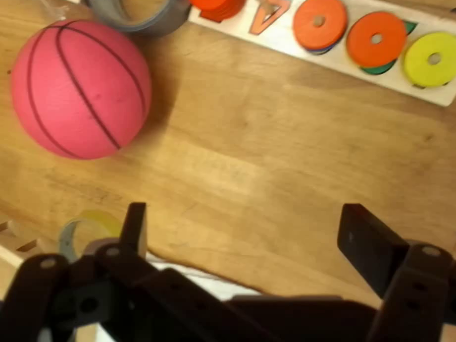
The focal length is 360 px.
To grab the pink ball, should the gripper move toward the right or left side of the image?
left

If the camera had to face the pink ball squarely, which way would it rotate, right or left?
left

